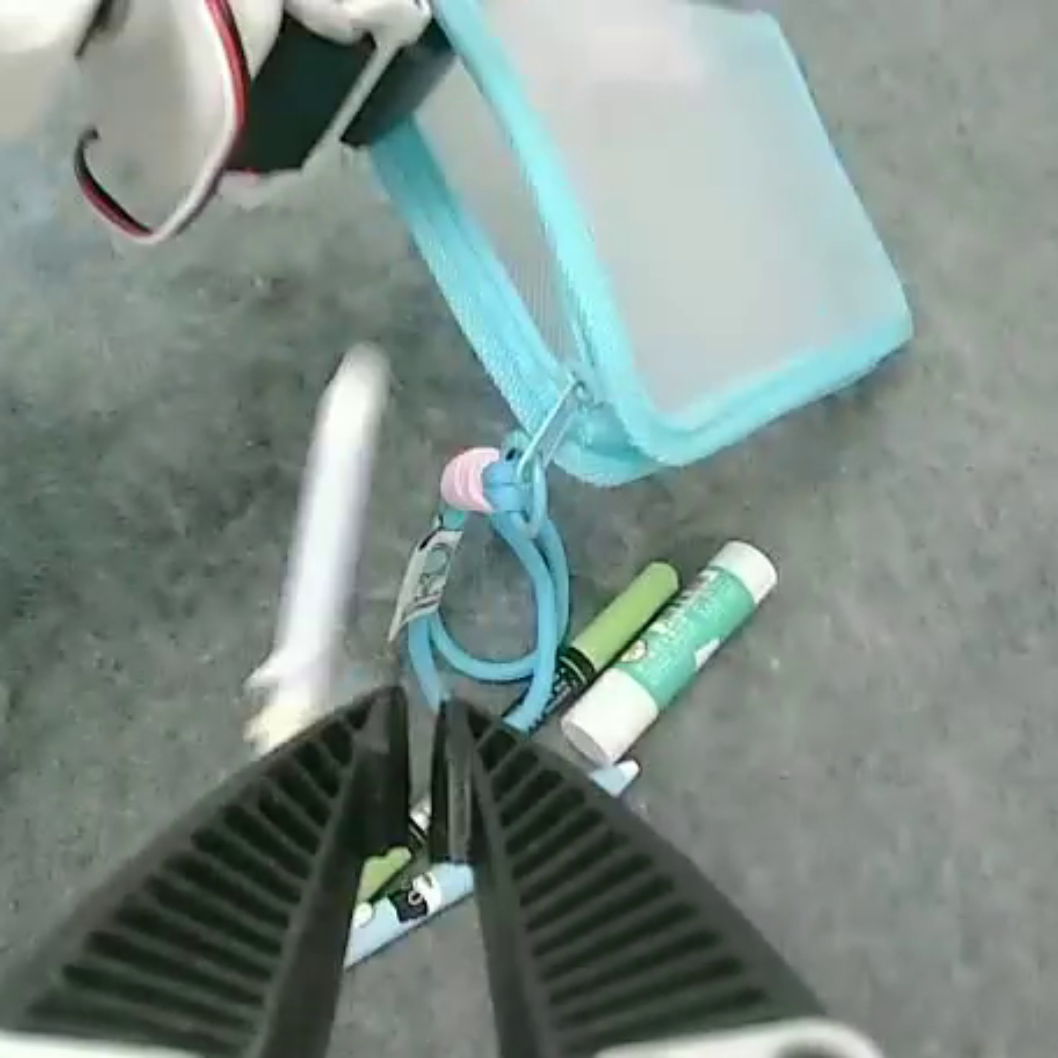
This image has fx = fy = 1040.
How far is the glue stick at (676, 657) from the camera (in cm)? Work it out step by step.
True size ≈ 2.0 cm
Edges: (646, 629), (695, 675)
Size in the image = sqrt((695 - 646)^2 + (675 - 629)^2) = 67 px
Depth = focal length * true size / size in the image = 1040 * 2.0 / 67 = 31.0 cm
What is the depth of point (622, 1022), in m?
0.083
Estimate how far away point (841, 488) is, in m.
0.349
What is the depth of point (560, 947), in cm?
9.3
